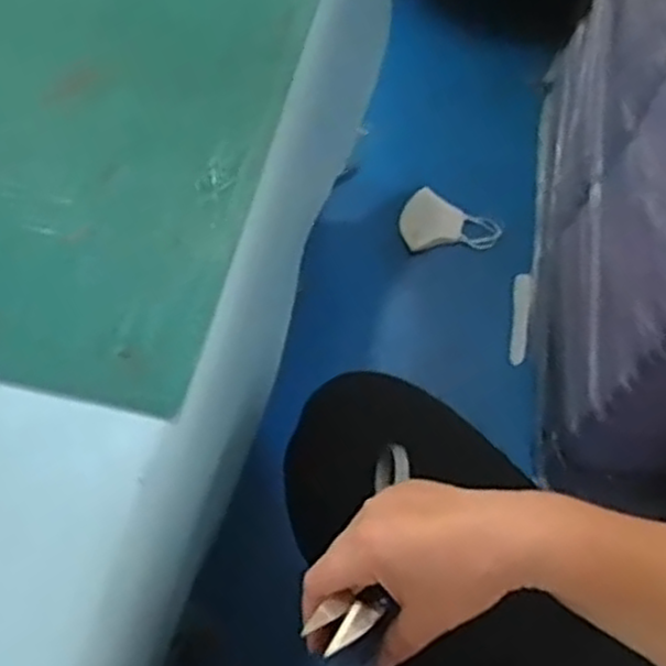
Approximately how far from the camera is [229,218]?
497 millimetres

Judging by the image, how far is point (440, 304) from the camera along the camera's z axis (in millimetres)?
1361

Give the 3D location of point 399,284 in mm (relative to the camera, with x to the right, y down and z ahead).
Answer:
(109, -82, 1357)

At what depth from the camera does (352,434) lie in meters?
0.73

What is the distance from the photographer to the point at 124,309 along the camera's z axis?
468 mm

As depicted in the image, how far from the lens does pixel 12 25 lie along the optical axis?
575 mm

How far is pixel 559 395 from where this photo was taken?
3.830 ft

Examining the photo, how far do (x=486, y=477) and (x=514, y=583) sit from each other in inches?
10.70

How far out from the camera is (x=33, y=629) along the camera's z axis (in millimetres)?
397

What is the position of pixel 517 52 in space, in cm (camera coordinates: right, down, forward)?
(35.2, -53.8, 155.1)

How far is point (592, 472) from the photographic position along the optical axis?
127.2 cm

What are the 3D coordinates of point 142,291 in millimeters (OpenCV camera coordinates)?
(-113, -25, 473)

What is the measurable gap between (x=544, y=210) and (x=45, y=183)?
38.64 inches

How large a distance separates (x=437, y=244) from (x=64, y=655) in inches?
43.05

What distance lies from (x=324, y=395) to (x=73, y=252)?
0.31 metres

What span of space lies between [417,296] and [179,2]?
2.722ft

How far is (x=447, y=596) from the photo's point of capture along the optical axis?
16.61 inches
